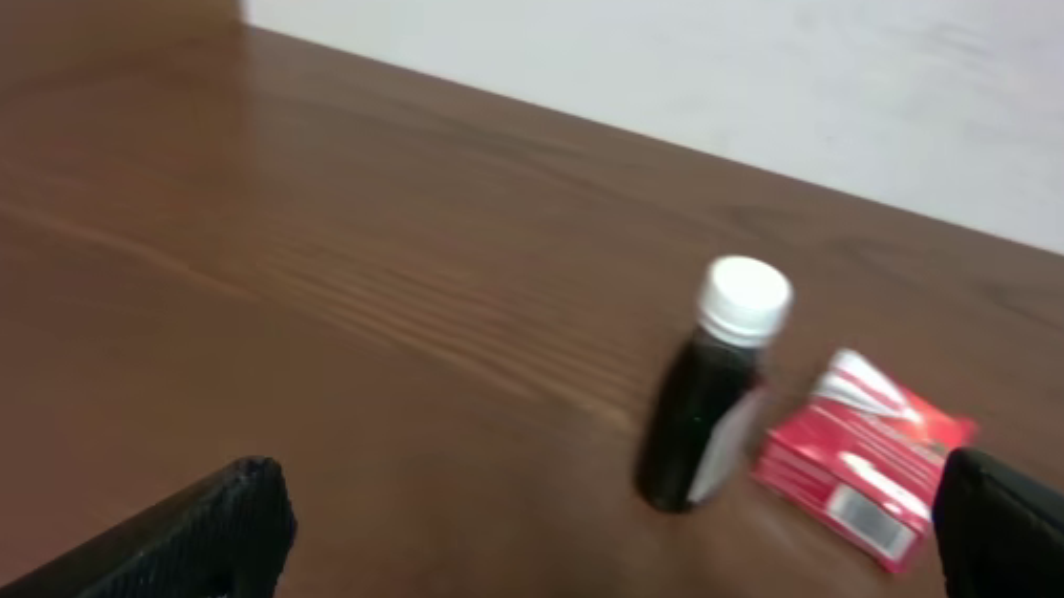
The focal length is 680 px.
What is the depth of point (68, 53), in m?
0.529
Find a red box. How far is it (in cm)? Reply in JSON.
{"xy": [855, 454], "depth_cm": 28.8}
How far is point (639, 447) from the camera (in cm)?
29.5
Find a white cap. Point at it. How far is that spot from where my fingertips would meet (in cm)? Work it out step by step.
Where the fingertips would meet: at (588, 488), depth: about 9.5 cm
White cap: at (748, 290), depth: about 24.3 cm
Forward = object depth - fingertip depth = 24.3 - 9.5 = 14.8 cm
Right of the fingertips: about 5.5 cm
Down from the fingertips: about -1.8 cm
Distance = sqrt(forward^2 + right^2 + down^2) = sqrt(14.8^2 + 5.5^2 + (-1.8)^2) = 15.9 cm
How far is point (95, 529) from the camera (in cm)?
24.4
